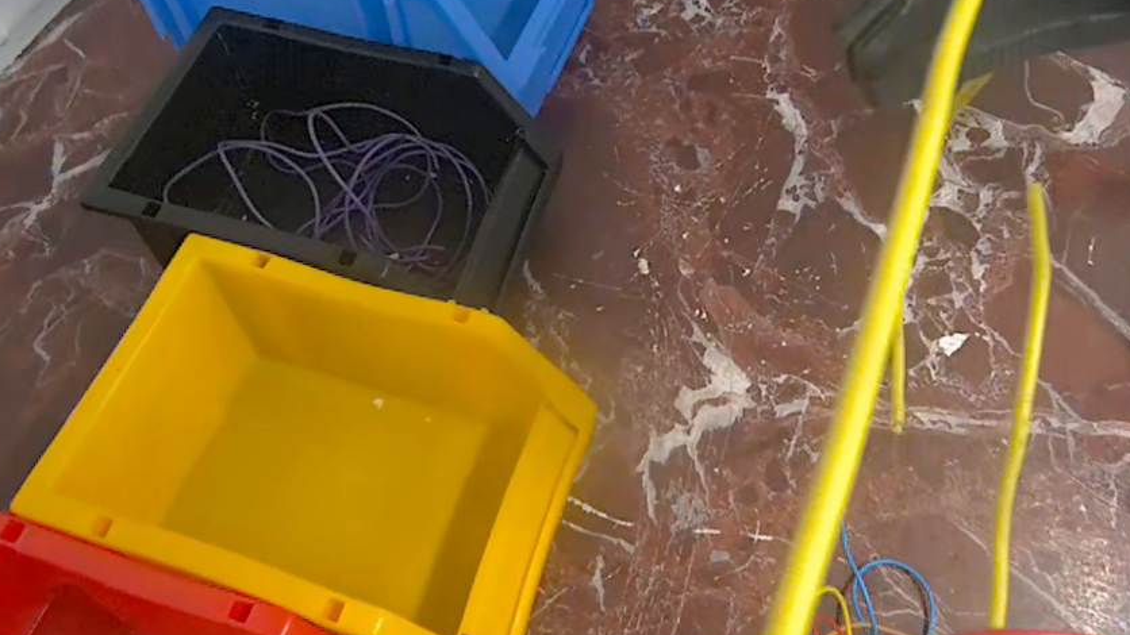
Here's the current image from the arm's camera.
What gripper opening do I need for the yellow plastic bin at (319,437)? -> ~11.8 centimeters.
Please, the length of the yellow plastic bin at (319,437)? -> ~18.3 centimeters.
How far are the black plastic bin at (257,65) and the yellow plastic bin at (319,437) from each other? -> ~18.5 centimeters.
